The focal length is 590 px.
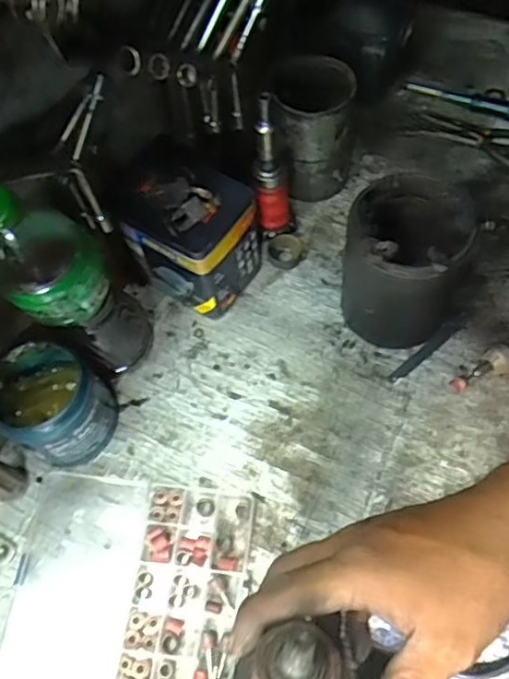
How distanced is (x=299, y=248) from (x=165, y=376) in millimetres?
212

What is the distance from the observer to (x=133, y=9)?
1.572ft

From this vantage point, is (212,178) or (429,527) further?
(212,178)

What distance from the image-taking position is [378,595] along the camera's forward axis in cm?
30.0

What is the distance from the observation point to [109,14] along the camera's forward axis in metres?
0.450

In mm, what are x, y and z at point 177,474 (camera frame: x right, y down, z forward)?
(-73, 130, 572)

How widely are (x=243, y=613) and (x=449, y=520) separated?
0.121 meters

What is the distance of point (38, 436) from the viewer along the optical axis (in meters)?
0.519

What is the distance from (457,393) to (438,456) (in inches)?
2.69

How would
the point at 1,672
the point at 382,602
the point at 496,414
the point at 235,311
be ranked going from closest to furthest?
the point at 382,602, the point at 1,672, the point at 496,414, the point at 235,311

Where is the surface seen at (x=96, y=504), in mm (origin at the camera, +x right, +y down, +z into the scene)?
(-149, 155, 565)

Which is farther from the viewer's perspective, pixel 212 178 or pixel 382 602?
pixel 212 178

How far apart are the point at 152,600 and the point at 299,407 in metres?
0.221

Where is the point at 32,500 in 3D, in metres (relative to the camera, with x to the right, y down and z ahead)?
(-0.212, 0.154, 0.575)

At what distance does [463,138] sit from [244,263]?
360mm

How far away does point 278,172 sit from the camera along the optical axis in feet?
1.974

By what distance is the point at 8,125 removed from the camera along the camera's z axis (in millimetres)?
435

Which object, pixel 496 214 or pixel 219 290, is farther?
pixel 496 214

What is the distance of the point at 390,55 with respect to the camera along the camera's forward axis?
0.767 metres

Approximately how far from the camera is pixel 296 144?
2.067 ft

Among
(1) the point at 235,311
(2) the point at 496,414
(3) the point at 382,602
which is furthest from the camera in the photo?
(1) the point at 235,311

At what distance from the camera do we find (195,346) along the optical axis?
636 mm

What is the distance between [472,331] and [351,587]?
1.308 feet
